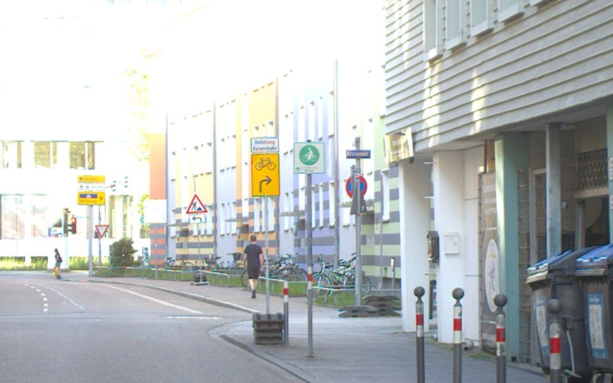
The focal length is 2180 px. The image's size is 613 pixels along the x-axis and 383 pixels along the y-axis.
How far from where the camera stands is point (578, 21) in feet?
80.8

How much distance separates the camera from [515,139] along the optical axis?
1148 inches

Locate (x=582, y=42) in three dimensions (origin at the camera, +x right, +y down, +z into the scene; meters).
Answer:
(3.05, -1.64, 24.36)

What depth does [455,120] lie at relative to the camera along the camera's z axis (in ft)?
107

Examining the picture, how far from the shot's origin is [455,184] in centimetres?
3366

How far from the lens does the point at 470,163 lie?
110 ft

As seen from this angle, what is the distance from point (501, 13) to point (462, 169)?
15.4 feet

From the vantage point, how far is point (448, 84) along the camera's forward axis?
33.2 metres

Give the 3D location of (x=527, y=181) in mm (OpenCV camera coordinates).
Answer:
(2895, -126, 28735)

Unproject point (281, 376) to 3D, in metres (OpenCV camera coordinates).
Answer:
(-0.29, 2.20, 25.99)

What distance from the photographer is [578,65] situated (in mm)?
24555

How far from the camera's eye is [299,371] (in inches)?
1071

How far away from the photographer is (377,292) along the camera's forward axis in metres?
55.8

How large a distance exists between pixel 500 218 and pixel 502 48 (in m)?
2.92

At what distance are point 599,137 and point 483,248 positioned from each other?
693 cm
